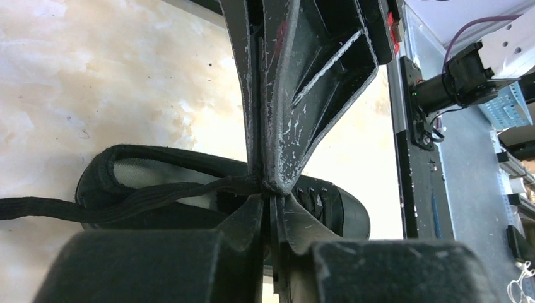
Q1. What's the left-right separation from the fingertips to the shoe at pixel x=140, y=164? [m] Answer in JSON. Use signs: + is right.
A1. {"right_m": -0.071}

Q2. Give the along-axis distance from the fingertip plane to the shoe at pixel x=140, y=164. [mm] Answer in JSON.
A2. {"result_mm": 7}

